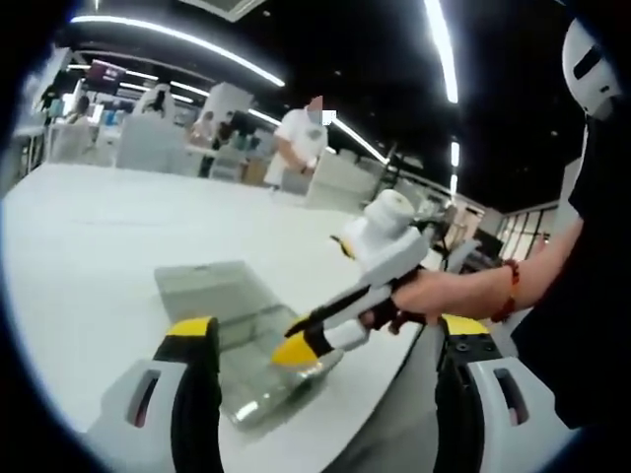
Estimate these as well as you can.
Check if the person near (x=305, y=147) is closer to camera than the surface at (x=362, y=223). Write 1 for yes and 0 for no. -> 0
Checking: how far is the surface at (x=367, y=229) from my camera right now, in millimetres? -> 184 mm
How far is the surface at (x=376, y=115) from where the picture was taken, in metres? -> 3.867 m
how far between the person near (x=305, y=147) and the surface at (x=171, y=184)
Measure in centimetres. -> 106.2 cm
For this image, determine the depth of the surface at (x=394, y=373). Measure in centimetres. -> 26.7 cm
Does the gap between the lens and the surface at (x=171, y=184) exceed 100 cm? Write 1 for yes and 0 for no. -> 0
